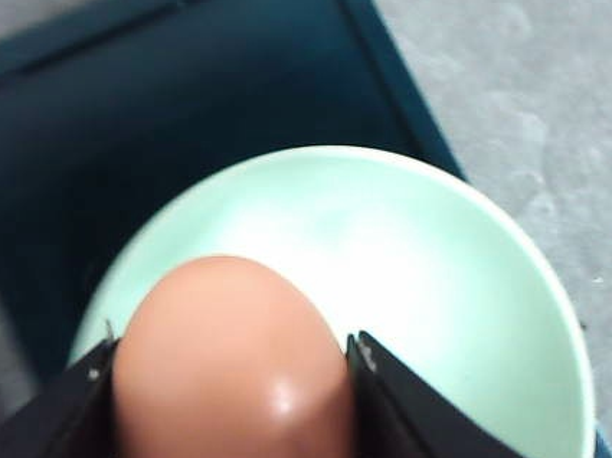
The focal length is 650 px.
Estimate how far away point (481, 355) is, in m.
0.202
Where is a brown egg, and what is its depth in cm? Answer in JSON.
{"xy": [234, 403], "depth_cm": 10.1}
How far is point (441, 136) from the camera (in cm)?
24.2
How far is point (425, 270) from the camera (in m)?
0.208
